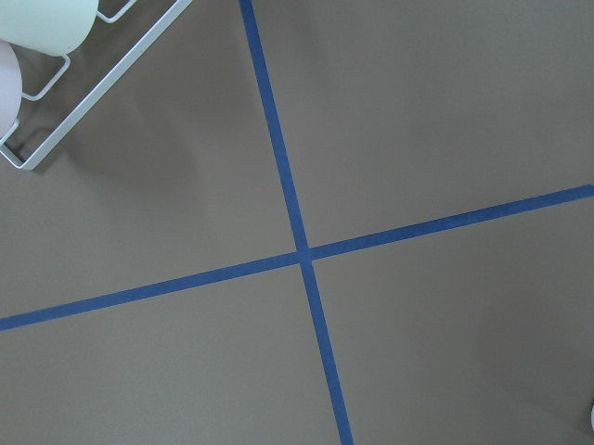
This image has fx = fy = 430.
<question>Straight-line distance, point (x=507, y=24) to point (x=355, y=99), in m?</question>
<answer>0.132 metres.</answer>
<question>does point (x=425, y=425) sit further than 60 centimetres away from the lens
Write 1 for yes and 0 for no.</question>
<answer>0</answer>
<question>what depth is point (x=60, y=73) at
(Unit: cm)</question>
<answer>34.5 centimetres.</answer>
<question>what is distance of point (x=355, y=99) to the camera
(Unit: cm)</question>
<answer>34.4 centimetres.</answer>
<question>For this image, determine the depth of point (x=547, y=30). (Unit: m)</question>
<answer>0.336 metres.</answer>
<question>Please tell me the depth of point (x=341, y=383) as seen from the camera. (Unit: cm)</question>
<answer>35.2 centimetres.</answer>
